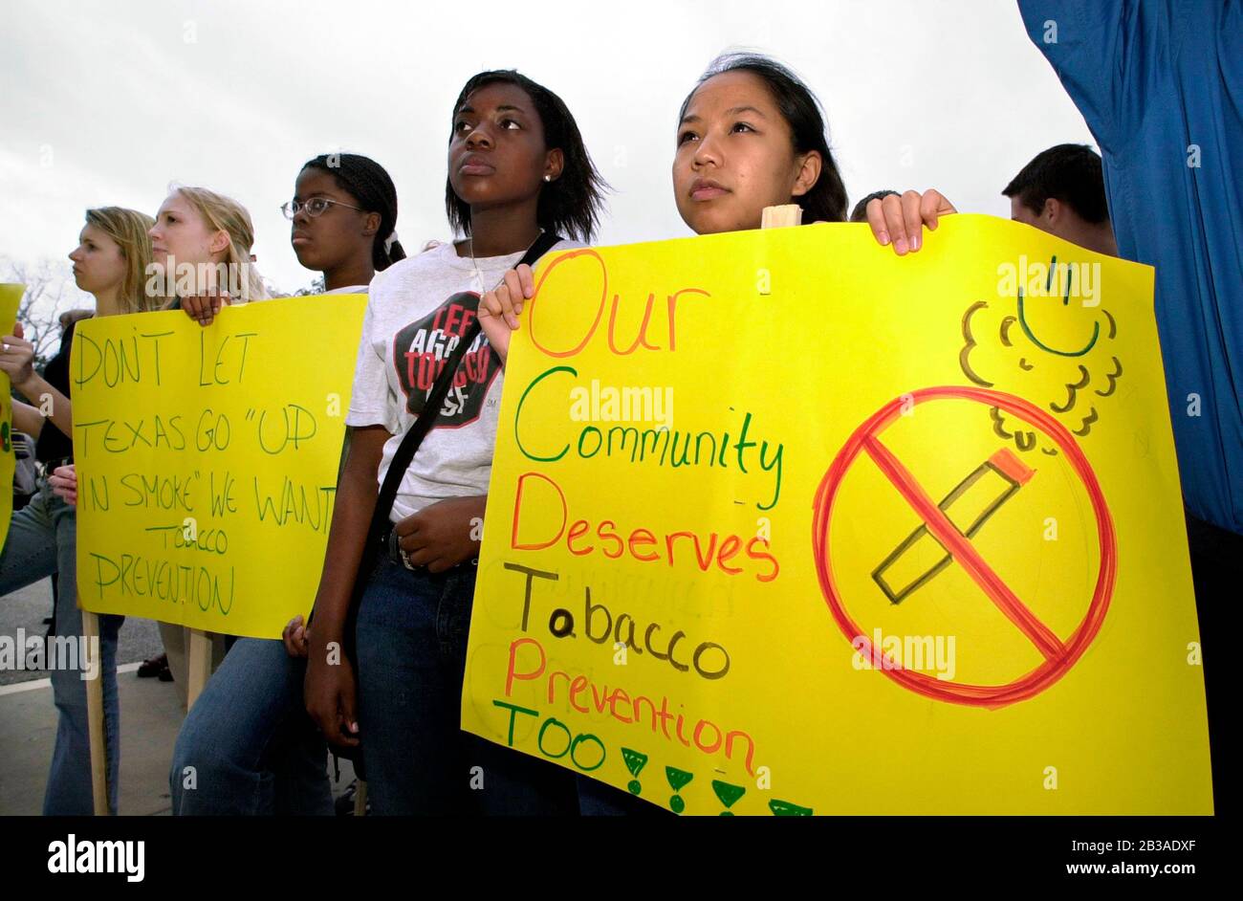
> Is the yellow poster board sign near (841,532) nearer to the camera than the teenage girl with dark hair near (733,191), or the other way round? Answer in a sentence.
Between the teenage girl with dark hair near (733,191) and the yellow poster board sign near (841,532), the one more in the foreground is the yellow poster board sign.
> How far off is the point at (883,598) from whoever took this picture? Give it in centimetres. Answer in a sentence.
Measured from the camera, the point at (883,598) is 88.5 centimetres away.
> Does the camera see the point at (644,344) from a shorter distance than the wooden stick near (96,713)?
Yes.
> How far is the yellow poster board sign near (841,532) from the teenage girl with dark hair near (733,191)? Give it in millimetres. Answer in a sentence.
The distance from the yellow poster board sign near (841,532) to the teenage girl with dark hair near (733,191) is 449 millimetres.
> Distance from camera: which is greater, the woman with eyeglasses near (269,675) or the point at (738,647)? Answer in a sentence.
For the woman with eyeglasses near (269,675) versus the point at (738,647), the deeper object is the woman with eyeglasses near (269,675).
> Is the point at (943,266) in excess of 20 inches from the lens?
Yes.
